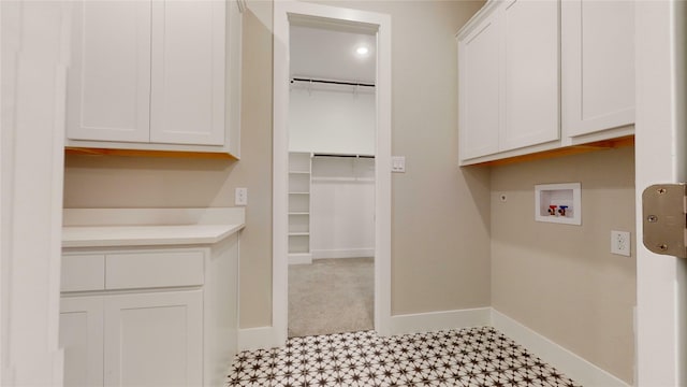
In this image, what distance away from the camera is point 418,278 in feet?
7.00

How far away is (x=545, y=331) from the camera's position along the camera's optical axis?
1755 millimetres

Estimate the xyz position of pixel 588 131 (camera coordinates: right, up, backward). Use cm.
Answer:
(107, 27, -126)

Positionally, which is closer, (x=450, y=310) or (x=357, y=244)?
(x=450, y=310)

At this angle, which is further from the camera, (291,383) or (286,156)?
(286,156)

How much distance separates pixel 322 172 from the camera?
460 centimetres

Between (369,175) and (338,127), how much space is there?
0.93m

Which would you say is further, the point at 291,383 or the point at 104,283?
the point at 291,383

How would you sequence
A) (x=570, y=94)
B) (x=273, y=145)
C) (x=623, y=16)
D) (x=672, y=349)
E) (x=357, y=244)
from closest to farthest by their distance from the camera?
1. (x=672, y=349)
2. (x=623, y=16)
3. (x=570, y=94)
4. (x=273, y=145)
5. (x=357, y=244)

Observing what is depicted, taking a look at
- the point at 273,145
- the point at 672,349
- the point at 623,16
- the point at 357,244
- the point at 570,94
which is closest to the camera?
the point at 672,349

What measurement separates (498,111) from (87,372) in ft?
7.87

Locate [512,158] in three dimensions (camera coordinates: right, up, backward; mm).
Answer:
(1051, 217, -1794)

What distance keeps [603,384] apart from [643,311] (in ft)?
5.37

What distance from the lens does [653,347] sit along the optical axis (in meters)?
0.33

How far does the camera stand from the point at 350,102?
4.65 meters

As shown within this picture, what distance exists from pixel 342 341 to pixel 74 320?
1.45 metres

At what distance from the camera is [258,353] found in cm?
185

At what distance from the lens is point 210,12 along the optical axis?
5.15 ft

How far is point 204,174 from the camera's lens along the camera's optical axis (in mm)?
1835

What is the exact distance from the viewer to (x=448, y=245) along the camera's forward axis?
218 cm

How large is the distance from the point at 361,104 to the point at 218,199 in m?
3.39

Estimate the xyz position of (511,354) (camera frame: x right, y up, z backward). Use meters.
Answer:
(1.06, -1.01, -1.82)

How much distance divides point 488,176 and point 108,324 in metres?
2.42
